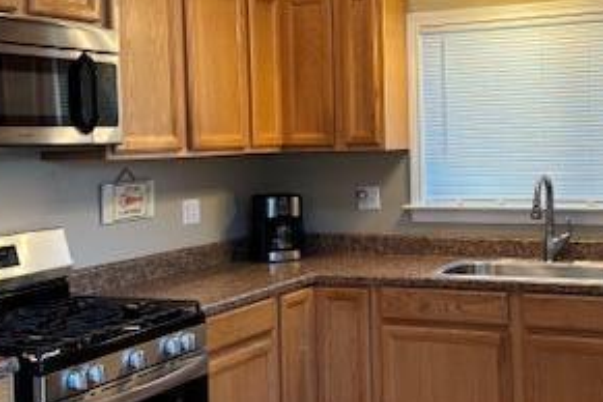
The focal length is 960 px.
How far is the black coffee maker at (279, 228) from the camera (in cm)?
438.3
